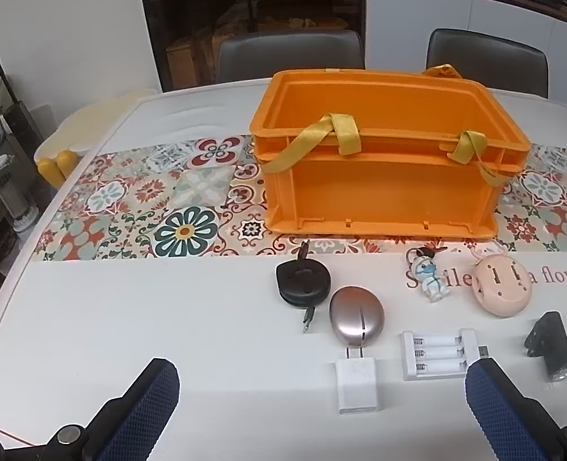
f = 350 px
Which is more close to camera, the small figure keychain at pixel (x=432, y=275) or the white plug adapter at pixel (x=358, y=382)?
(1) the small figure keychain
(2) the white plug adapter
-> 2
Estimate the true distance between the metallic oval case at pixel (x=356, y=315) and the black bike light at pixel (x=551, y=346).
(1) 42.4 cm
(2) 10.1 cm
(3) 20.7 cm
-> 3
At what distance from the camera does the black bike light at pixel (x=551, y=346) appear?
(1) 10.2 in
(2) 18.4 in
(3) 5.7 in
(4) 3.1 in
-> 1
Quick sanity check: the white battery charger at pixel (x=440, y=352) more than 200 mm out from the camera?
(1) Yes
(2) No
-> 1
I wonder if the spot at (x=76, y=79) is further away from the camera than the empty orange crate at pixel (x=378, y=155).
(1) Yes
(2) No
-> 1
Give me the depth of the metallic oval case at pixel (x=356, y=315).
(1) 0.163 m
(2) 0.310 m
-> 2
